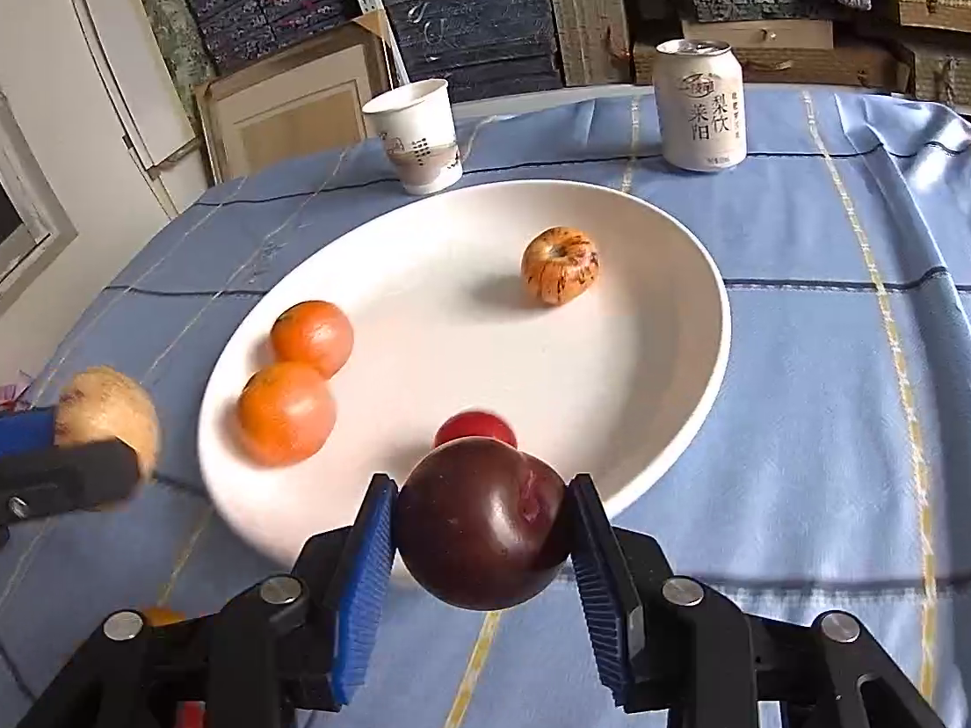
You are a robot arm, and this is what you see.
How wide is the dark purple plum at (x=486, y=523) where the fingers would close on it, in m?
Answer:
0.037 m
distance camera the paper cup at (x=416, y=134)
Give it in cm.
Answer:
40.0 cm
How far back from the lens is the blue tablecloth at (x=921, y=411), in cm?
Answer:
17.6 cm
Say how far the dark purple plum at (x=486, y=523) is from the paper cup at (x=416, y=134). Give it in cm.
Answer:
36.6 cm
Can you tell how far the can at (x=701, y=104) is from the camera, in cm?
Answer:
31.3 cm
